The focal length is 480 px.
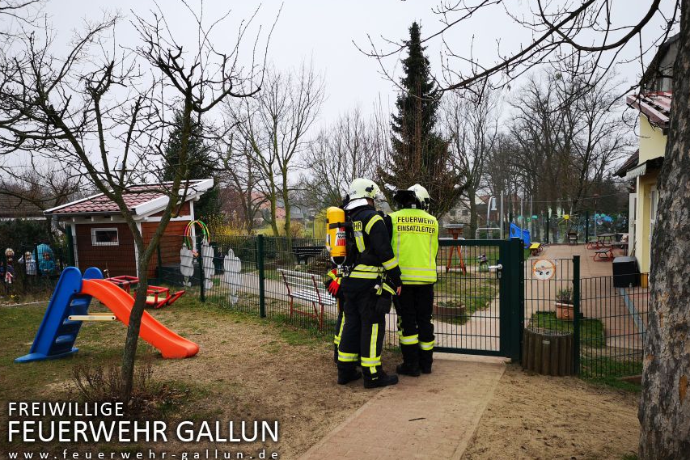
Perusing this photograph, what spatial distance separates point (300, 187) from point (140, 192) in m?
21.1

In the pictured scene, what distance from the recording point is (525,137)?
34209 millimetres

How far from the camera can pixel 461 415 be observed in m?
4.44

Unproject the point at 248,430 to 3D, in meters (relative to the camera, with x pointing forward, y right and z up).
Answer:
(4.34, -0.88, -1.83)

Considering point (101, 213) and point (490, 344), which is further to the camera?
point (101, 213)

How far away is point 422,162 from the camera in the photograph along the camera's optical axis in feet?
41.5

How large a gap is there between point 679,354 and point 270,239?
7.36m

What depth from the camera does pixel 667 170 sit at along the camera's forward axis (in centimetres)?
291

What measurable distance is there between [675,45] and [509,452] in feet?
62.0

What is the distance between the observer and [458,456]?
143 inches

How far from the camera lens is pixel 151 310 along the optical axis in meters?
10.5

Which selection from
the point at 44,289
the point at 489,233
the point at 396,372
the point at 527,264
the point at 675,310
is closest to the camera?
the point at 675,310

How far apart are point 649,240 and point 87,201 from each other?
16929mm

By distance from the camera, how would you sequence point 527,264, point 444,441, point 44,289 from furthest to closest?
point 44,289, point 527,264, point 444,441

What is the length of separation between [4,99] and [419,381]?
17.7ft

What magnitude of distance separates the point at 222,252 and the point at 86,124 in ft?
20.0

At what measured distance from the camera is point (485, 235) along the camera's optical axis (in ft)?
98.7

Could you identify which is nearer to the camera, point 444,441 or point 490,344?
point 444,441

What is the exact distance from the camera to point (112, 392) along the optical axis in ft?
14.9

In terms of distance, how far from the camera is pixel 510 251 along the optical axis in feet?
19.4

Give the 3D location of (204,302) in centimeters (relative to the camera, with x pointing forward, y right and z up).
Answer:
(1120, -329, -170)

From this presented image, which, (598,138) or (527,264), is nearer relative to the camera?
(527,264)

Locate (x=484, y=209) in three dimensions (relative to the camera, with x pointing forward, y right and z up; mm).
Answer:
(43770, 12827, 1863)
